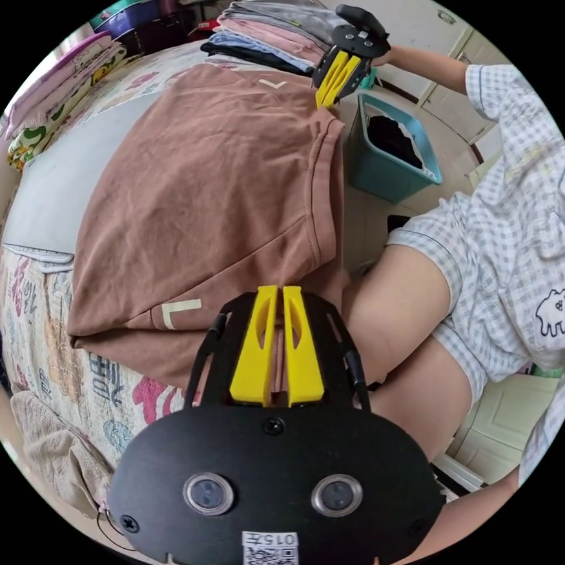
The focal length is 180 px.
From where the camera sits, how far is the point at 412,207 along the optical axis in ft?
3.259

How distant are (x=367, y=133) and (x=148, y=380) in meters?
1.114

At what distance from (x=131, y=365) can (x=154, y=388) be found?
0.054 metres

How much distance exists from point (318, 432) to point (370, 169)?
1038mm

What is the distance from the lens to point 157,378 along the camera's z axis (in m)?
0.210

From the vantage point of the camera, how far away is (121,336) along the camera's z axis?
22.1 cm

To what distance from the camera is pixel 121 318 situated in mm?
220

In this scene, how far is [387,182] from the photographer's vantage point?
0.801m

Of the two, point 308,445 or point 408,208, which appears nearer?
point 308,445

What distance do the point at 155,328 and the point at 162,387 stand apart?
104mm

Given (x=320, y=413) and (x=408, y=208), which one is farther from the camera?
(x=408, y=208)

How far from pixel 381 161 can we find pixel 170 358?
3.324 feet

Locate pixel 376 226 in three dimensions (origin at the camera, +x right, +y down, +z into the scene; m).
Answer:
(0.580, -0.343, 1.007)

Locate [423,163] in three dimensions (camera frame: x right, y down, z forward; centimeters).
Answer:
(70.6, -59.1, 61.8)

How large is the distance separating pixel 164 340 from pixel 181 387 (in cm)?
7.4

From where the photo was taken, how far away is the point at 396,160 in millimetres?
607

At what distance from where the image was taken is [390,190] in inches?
33.87

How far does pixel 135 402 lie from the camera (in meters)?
0.219

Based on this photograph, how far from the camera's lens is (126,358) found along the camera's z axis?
0.691 ft

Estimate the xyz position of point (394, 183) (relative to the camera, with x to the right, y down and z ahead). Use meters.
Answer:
(0.600, -0.532, 0.779)
